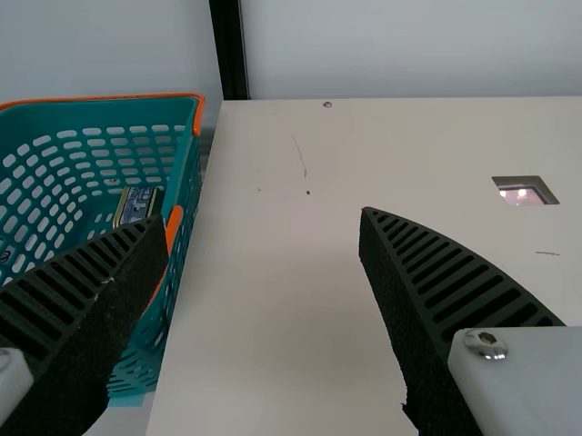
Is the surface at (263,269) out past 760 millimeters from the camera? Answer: Nope.
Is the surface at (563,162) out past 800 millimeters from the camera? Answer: Nope.
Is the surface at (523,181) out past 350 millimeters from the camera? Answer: Yep.
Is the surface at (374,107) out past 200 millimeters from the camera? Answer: Yep.
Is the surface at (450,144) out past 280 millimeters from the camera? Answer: Yep.
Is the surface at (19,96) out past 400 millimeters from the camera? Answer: Yep.
